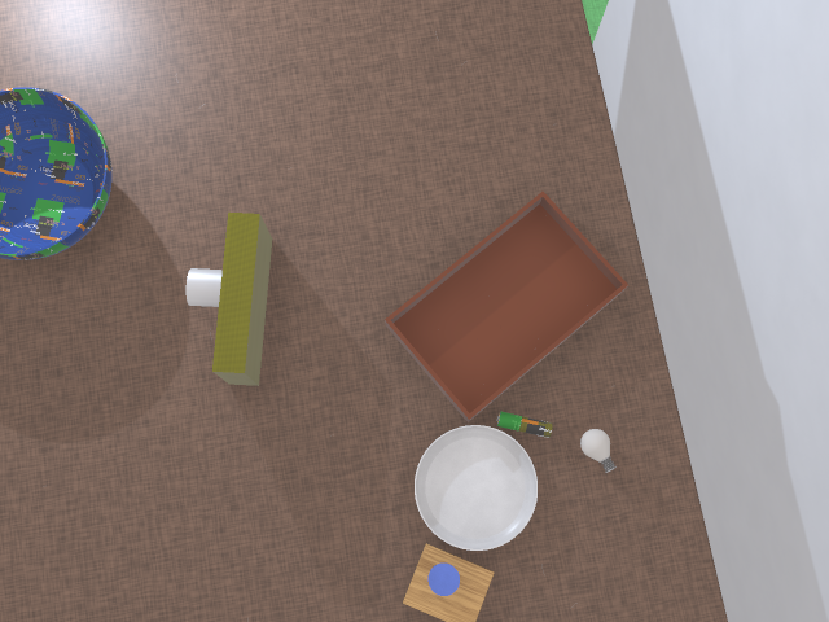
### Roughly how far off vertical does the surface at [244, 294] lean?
Approximately 90°

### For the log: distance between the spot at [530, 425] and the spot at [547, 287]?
Approximately 5.4 in

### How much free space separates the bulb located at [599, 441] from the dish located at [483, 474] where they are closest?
Approximately 1.9 in

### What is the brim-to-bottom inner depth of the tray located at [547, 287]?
Approximately 0.8 in

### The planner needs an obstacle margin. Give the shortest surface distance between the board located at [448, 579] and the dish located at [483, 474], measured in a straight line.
Approximately 0.3 in

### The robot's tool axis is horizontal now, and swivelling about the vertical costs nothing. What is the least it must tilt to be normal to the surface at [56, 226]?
Approximately 90°

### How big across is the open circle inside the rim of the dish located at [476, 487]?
Approximately 4.3 in

